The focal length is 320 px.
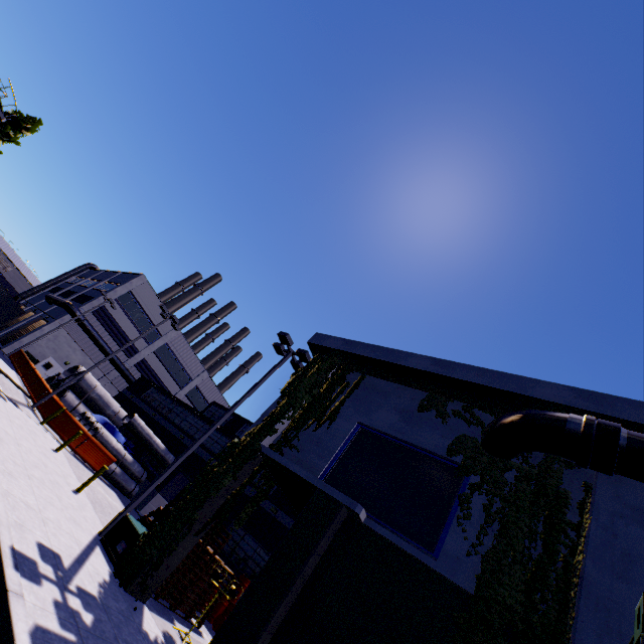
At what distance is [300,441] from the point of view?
11734 mm

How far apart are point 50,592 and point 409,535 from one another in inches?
299

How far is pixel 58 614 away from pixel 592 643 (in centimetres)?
920

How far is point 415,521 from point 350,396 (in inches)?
198

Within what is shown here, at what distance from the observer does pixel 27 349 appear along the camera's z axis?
107 ft

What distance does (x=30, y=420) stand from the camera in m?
16.1

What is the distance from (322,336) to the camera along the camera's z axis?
14.9 metres

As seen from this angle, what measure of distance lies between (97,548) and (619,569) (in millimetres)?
12987

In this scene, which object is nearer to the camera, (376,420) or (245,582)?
(376,420)

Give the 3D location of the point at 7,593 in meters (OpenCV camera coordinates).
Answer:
(-4.76, 4.11, 4.88)

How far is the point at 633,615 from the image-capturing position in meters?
5.69

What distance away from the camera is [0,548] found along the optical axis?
5.61m

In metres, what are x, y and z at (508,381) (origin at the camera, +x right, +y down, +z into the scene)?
(5.65, 1.81, 9.74)

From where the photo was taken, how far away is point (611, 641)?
5.52m

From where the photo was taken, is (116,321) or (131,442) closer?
(131,442)

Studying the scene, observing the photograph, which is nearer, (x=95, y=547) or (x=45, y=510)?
(x=45, y=510)

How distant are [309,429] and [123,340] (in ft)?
118

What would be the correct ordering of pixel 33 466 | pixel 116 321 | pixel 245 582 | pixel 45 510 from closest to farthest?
pixel 45 510, pixel 33 466, pixel 245 582, pixel 116 321

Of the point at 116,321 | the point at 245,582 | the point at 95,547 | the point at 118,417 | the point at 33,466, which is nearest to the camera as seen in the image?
the point at 95,547

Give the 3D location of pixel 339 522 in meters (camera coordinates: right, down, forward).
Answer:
(0.48, 5.53, 8.87)

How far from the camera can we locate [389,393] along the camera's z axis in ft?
40.3

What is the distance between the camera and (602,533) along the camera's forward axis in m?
6.71

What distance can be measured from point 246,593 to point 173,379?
40980mm
